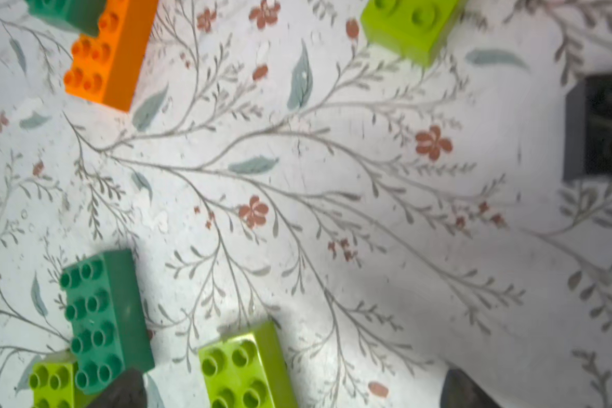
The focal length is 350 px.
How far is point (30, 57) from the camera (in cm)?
24.7
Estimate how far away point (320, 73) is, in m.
0.169
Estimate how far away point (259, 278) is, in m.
0.173
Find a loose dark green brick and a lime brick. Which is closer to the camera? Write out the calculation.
Loose dark green brick: at (104, 320), depth: about 18.2 cm
Lime brick: at (254, 407), depth: about 14.3 cm
Compare the depths: 14.3 < 18.2
Answer: lime brick
